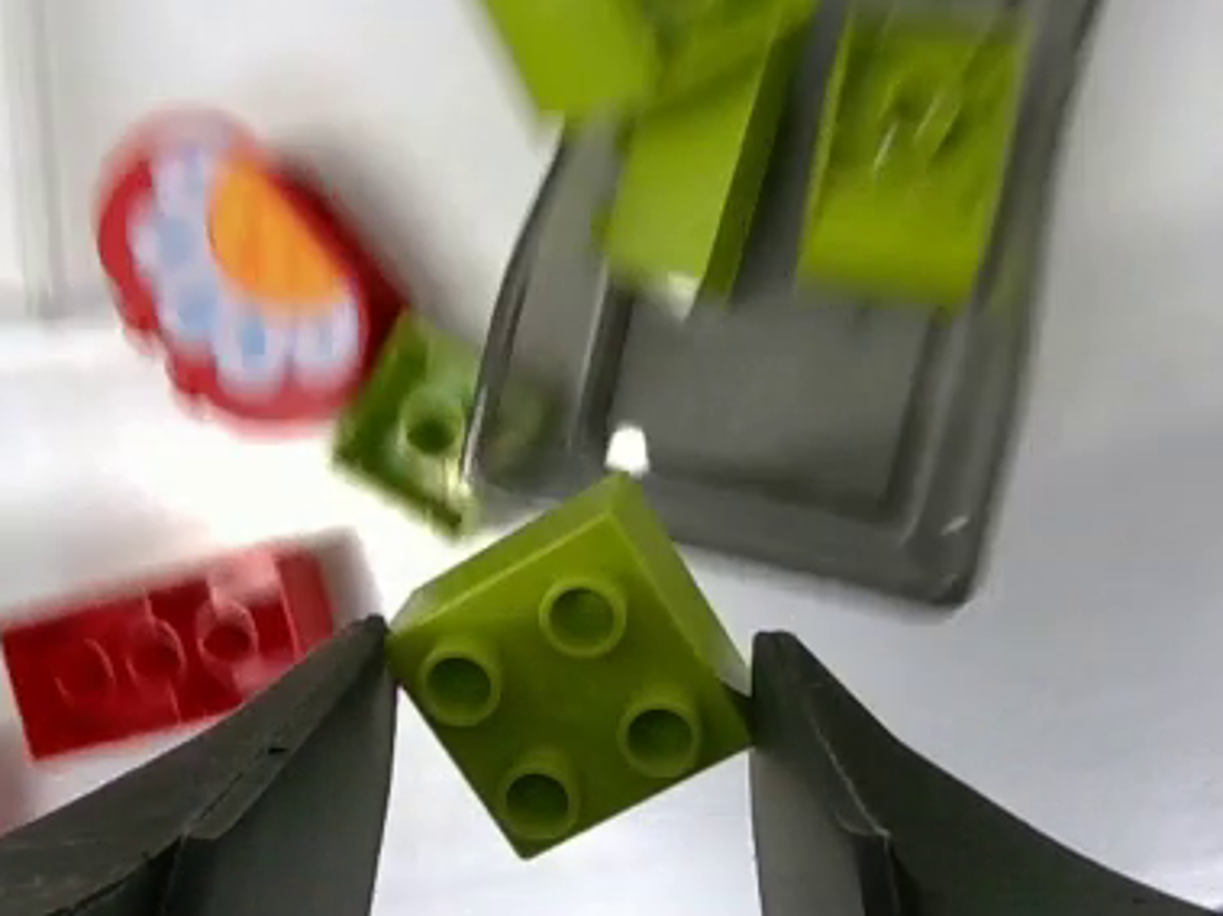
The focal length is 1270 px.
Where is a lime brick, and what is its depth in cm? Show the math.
Pixel: (572, 669)
Endpoints: (447, 748), (702, 595)
Size in the image = sqrt((702 - 447)^2 + (748 - 595)^2) = 297 px
Real size ≈ 3.3 cm
Distance from the camera = focal length * real size / size in the image = 1270 * 3.3 / 297 = 14.1 cm
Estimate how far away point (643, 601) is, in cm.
13.6
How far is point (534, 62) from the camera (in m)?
0.195
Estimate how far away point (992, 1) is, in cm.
24.1
